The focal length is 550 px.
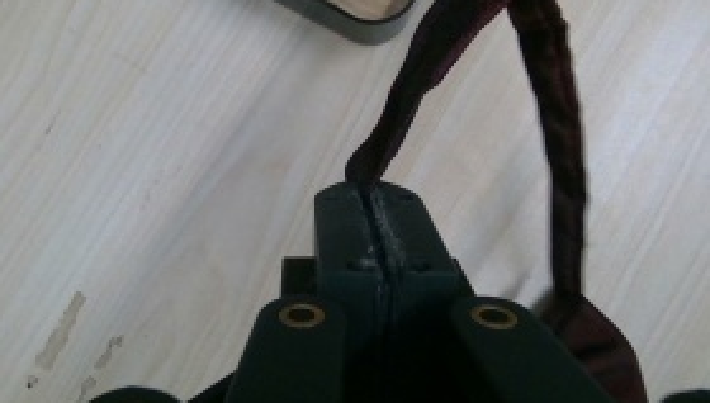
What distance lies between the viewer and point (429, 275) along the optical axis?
8.1 cm

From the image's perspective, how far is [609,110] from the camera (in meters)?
0.255

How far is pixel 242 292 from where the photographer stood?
24.7 cm

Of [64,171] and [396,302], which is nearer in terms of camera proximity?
[396,302]

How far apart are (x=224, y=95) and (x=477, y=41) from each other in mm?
119

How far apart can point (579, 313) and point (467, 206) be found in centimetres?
6.5

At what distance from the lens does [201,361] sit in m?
0.245

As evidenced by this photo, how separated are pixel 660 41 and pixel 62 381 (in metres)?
0.313

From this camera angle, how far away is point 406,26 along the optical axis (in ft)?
0.830

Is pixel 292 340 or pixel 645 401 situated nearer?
pixel 292 340

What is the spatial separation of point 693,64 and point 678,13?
0.95 inches

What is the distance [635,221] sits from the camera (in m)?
0.253

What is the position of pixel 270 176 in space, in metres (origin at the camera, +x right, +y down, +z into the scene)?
(-0.039, -0.012, 0.250)

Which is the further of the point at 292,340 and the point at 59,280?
the point at 59,280

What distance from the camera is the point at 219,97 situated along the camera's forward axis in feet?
0.821

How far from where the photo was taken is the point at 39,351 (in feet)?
0.800

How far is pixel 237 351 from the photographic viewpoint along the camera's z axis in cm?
24.6

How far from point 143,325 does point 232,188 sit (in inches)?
2.93

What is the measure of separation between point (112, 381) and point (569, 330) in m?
0.204

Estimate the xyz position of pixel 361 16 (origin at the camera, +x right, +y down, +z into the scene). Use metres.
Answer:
(0.002, -0.083, 0.245)

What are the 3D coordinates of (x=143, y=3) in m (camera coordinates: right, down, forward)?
(-0.100, -0.094, 0.251)
